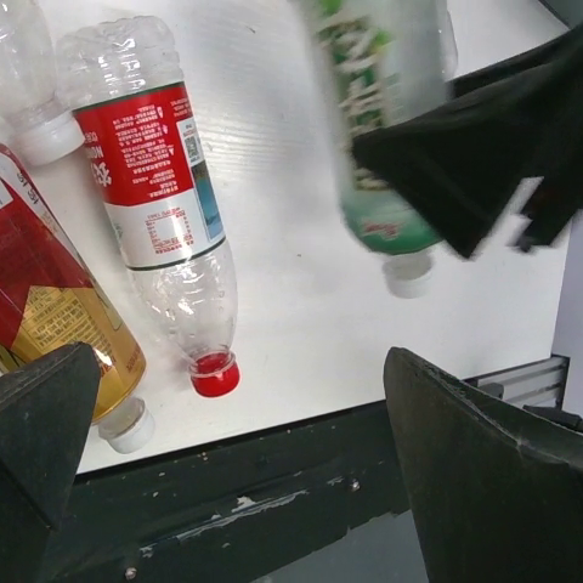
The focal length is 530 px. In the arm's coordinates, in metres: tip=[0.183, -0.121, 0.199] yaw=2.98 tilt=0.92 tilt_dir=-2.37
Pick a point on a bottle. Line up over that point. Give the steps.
Bottle: at (120, 75)
Where the gripper would land: (76, 289)
Offset right in the image ≈ 0.034 m
Offset up in the image ≈ 0.104 m
Image right, in the arm's axes = (cos(yaw), sin(yaw)) = (cos(2.98), sin(2.98)) = (-0.987, 0.161)
Image up, in the arm's axes = (-sin(yaw), cos(yaw)) = (-0.161, -0.987)
Move = offset right × image right + offset up × image up = 0.034 × (-0.987, 0.161) + 0.104 × (-0.161, -0.987) = (-0.050, -0.097) m
Goal = tip + move = (0.183, -0.121) + (-0.050, -0.097) = (0.133, -0.218) m
Distance to move = √((-0.050)² + (-0.097)²) = 0.109 m
Lined up already (within 0.02 m)? 0.109 ≥ 0.02, so no
